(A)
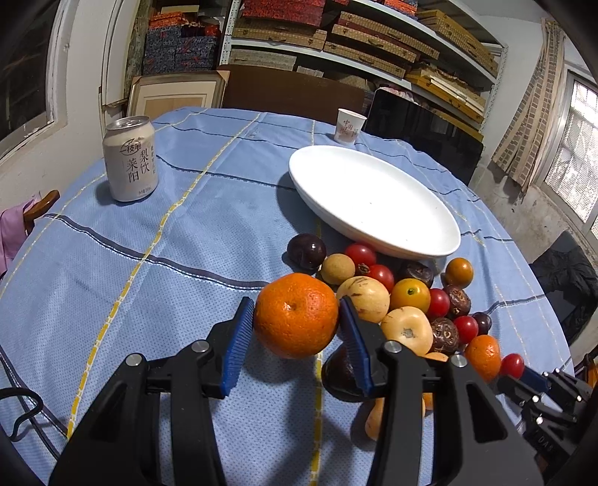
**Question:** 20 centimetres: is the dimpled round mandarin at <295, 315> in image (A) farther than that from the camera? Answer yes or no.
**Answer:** no

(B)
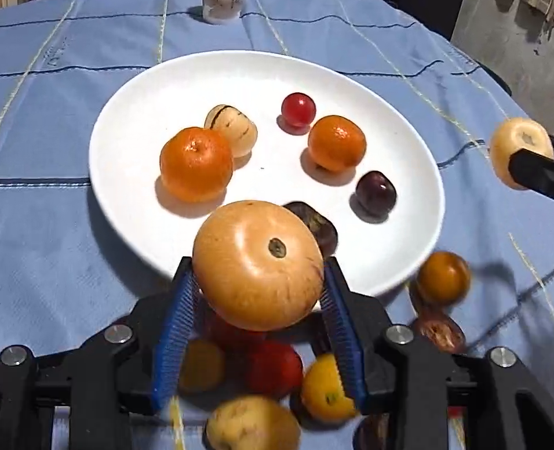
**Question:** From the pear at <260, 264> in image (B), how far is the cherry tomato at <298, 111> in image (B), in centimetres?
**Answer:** 20.8

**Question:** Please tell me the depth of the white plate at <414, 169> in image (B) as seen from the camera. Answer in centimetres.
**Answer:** 27.3

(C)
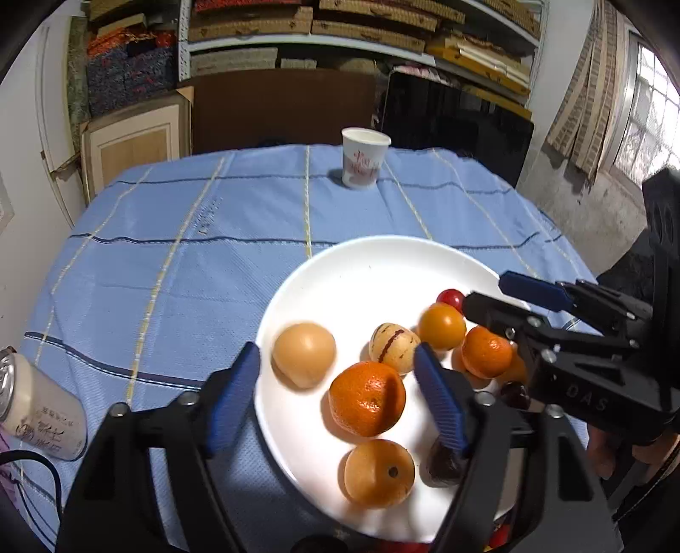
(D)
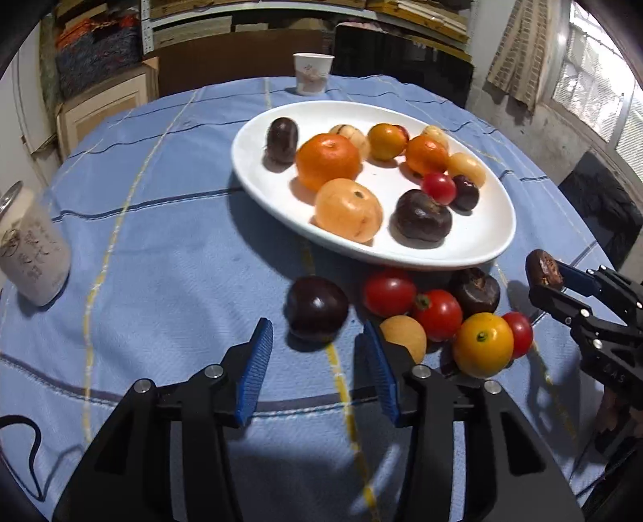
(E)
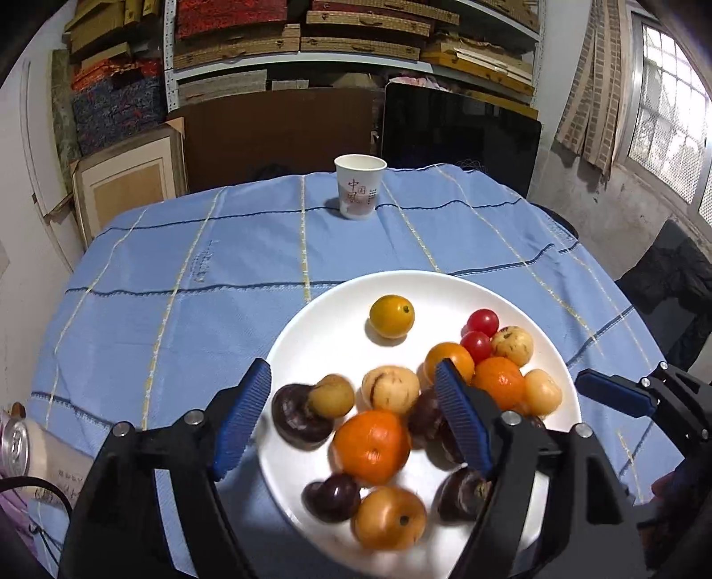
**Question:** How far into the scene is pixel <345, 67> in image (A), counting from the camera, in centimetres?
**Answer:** 109.3

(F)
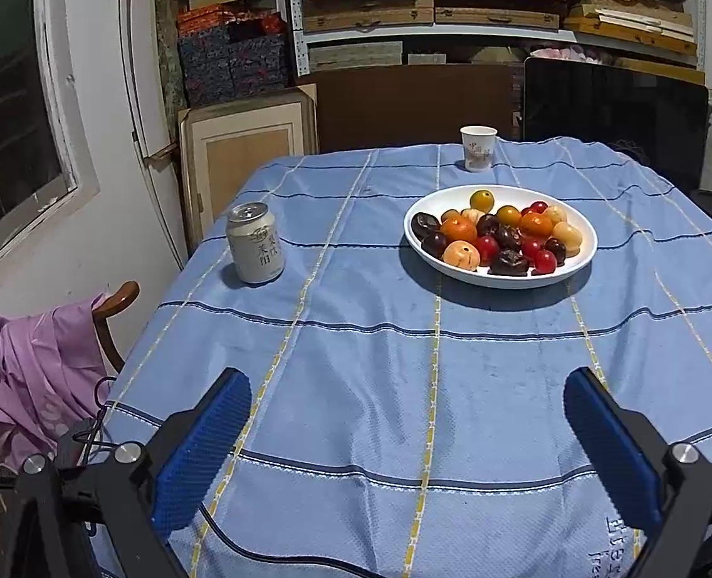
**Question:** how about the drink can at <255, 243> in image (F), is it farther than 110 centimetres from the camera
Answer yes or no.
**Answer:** no

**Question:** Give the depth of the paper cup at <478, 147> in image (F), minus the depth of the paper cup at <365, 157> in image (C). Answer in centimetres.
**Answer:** 34.5

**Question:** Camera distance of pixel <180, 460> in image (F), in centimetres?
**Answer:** 7.5

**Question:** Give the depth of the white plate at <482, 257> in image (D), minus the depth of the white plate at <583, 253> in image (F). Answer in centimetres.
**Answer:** -30.1

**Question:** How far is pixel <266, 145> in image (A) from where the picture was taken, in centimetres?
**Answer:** 40.1

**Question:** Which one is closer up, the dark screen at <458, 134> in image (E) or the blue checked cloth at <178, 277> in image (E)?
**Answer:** blue checked cloth

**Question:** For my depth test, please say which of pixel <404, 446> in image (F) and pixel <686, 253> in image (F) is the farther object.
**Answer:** pixel <686, 253> in image (F)

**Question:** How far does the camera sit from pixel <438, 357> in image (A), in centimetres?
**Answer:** 12.5

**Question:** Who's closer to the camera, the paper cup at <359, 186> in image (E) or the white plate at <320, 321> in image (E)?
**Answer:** white plate

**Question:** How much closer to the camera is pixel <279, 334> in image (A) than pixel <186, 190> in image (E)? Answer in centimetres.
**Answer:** 85.3

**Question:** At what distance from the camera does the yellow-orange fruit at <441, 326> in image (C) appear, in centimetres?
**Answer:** 18.2

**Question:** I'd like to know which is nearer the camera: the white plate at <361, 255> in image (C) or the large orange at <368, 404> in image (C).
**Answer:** large orange

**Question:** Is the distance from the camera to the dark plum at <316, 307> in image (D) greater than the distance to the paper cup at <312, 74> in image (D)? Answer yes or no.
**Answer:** no

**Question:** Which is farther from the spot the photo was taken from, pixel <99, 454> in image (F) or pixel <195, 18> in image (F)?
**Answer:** pixel <195, 18> in image (F)

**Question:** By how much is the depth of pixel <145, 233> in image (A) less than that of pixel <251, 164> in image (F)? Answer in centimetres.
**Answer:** 137.0

